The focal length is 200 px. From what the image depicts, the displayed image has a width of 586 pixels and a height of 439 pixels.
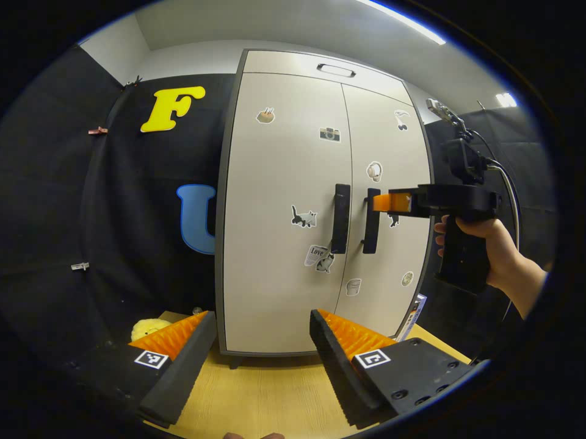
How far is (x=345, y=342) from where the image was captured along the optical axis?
0.309 ft

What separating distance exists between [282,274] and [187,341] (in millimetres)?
306

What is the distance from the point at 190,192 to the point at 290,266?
534 mm

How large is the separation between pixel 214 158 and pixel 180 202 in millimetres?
237

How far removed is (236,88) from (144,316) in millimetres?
1092

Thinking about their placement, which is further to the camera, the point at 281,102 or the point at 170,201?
the point at 170,201

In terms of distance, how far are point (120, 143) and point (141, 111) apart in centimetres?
21.1

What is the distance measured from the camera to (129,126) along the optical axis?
1.871 ft

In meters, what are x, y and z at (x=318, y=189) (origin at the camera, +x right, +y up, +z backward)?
(0.053, 0.066, -0.383)

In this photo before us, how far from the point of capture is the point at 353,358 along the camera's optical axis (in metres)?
0.072

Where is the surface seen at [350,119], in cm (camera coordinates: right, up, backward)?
(14.6, 26.3, -39.2)

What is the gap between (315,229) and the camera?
0.387 m

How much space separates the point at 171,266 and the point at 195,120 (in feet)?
2.357

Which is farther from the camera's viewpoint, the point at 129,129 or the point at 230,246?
the point at 129,129

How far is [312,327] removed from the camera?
138mm

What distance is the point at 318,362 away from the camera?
1.542ft

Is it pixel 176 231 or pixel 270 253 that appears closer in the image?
pixel 270 253

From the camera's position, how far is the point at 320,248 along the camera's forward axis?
0.392m

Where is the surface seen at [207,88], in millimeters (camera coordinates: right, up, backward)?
(-366, 723, -664)

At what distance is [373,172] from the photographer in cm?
40.2

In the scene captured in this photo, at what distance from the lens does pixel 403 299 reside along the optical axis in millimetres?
440
